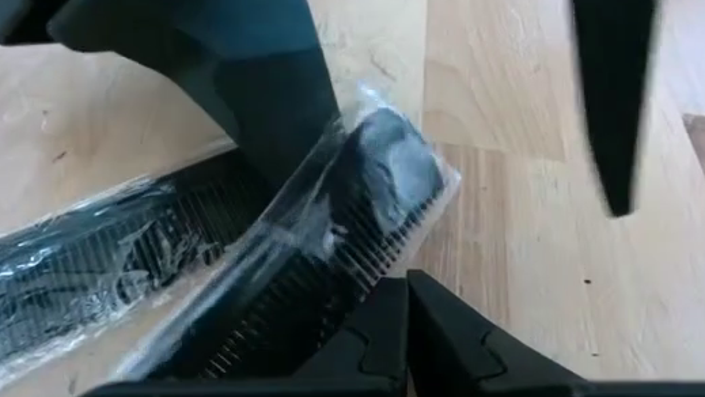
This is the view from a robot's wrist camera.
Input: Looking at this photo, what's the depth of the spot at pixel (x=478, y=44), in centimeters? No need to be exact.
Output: Along the camera's viewing axis, the spot at pixel (x=478, y=44) is 14 cm out.
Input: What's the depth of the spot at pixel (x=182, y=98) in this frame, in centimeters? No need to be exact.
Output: The depth of the spot at pixel (x=182, y=98) is 12 cm.
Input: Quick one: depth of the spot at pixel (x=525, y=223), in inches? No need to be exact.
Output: The z-distance from the camera to the spot at pixel (x=525, y=223) is 4 in.
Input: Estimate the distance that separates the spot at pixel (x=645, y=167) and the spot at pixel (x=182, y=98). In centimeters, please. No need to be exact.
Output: The spot at pixel (x=645, y=167) and the spot at pixel (x=182, y=98) sit about 13 cm from each other.
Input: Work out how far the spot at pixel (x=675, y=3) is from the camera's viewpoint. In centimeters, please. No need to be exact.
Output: The camera sees the spot at pixel (x=675, y=3) at a depth of 16 cm.
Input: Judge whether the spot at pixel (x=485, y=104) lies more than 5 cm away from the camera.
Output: yes
